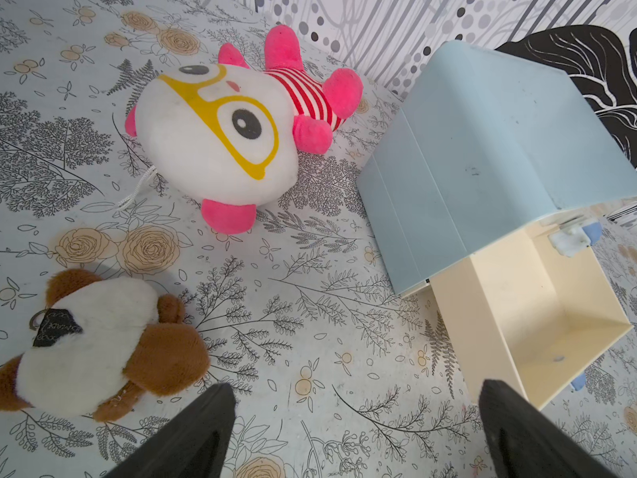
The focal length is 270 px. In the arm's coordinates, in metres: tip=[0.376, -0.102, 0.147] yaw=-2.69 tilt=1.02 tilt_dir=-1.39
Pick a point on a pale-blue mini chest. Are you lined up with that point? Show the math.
Pale-blue mini chest: at (484, 137)
Going straight down, the gripper lands at: (282, 395)
Error right in the picture ≈ 0.080 m
Error up in the picture ≈ 0.131 m
Picture right, in the arm's axes = (cos(yaw), sin(yaw)) = (cos(-2.69), sin(-2.69)) = (-0.900, -0.436)
Picture up, in the arm's axes = (-sin(yaw), cos(yaw)) = (0.436, -0.900)
Move = error right * picture right + error up * picture up = 0.080 * (-0.900, -0.436) + 0.131 * (0.436, -0.900) = (-0.015, -0.153) m
New position = tip + move = (0.376, -0.102) + (-0.015, -0.153) = (0.361, -0.255) m
Distance to move = sqrt((-0.015)^2 + (-0.153)^2) = 0.154 m
Lined up (within 0.02 m)? 0.154 >= 0.02, so no
